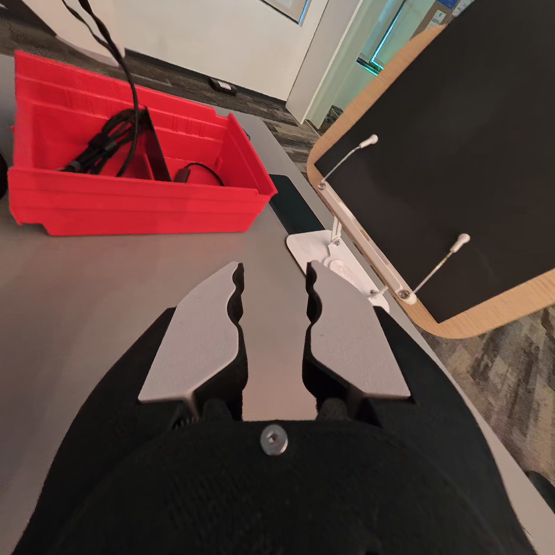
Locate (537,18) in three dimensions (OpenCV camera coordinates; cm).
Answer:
(27.2, -27.1, 24.4)

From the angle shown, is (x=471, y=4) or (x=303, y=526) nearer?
(x=303, y=526)

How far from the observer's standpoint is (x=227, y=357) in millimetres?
73

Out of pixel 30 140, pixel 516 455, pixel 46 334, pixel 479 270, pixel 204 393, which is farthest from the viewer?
pixel 516 455

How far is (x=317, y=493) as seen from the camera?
4.3 cm

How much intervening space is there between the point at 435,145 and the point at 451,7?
3.14 meters

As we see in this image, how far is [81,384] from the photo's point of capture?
8.69 inches

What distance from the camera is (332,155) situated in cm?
35.3

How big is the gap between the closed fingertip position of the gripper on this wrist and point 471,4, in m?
0.40

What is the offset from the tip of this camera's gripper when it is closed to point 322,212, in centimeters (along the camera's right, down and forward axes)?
(11.4, -15.6, 44.0)

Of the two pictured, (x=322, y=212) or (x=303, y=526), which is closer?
(x=303, y=526)

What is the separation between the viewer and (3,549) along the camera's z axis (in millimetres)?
159

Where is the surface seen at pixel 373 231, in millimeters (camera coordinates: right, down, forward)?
(132, -63, 320)

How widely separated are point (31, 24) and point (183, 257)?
109.49 inches

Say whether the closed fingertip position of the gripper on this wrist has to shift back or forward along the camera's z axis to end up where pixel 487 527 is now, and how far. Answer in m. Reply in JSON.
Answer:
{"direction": "back", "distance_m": 0.105}

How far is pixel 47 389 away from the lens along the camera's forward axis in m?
0.21

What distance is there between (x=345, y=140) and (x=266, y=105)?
321.7 centimetres

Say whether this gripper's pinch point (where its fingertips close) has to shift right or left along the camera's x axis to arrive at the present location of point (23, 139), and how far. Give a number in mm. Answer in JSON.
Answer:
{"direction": "left", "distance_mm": 300}

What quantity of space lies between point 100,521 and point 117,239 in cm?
34.3

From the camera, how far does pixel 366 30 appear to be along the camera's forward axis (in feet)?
8.35

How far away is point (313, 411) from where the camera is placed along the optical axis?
303 mm

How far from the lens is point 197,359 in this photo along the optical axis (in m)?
0.07

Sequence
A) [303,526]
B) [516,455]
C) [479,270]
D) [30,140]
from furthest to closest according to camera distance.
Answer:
[516,455], [30,140], [479,270], [303,526]

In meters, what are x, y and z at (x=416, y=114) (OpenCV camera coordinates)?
(0.175, -0.206, 0.294)

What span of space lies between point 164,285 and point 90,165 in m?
0.19

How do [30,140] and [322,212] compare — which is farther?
[322,212]

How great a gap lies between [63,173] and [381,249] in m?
0.36
